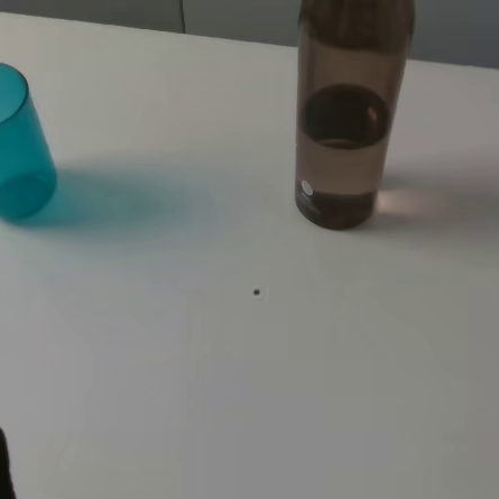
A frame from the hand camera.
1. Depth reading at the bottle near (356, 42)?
Roughly 0.361 m from the viewpoint.
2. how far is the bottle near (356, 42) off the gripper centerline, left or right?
That's 0.059 m right.
